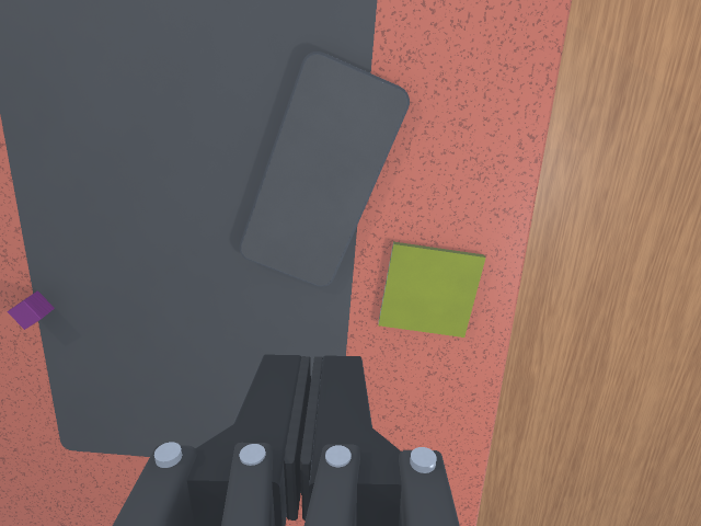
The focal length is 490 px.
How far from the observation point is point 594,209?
1.035m

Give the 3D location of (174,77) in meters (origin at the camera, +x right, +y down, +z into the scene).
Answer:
(-0.116, -0.123, 0.327)

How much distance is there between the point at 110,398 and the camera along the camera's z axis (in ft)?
1.403

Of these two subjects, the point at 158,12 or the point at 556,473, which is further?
the point at 556,473

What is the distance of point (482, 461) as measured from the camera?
44.4 centimetres

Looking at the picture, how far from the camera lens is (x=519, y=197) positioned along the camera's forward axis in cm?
35.2

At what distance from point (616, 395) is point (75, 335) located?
121.7cm

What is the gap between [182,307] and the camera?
1.286 feet

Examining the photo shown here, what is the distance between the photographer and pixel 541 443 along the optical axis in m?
1.270

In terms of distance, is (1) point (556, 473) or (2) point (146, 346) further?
(1) point (556, 473)

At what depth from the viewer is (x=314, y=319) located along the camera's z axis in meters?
0.393

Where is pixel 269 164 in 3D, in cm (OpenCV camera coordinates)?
(-5.5, -6.7, 33.9)

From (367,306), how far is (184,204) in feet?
0.515

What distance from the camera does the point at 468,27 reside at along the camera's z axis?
312 mm

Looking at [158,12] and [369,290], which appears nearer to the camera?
[158,12]

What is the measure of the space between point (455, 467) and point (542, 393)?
2.835ft

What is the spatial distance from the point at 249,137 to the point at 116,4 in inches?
4.43

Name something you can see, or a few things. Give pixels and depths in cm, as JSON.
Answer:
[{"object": "tile", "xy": [431, 289], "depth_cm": 37.4}, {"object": "cube", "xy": [31, 310], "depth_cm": 37.5}]
